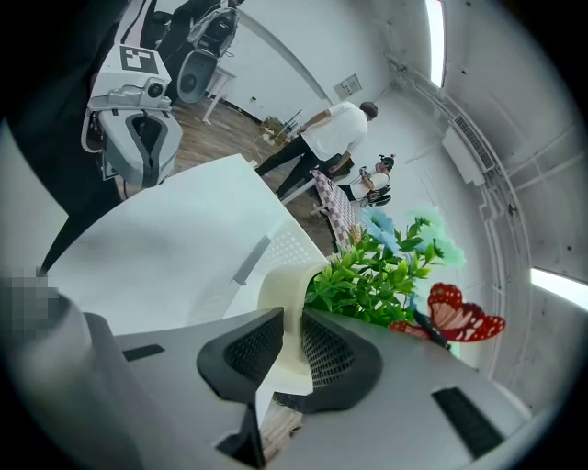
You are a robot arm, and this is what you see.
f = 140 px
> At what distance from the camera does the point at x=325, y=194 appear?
1.38 m.
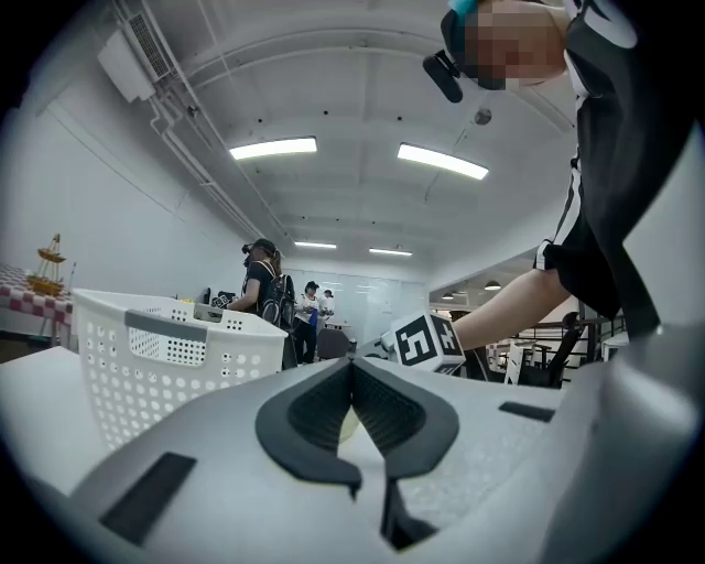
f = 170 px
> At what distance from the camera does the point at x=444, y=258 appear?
4.78 m.
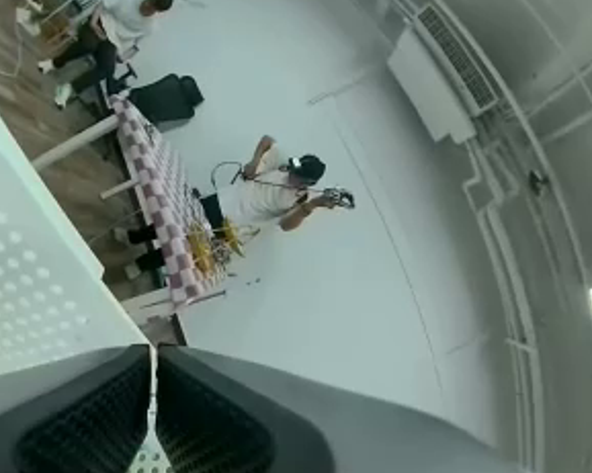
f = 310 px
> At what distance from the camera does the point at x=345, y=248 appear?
2.86 m.
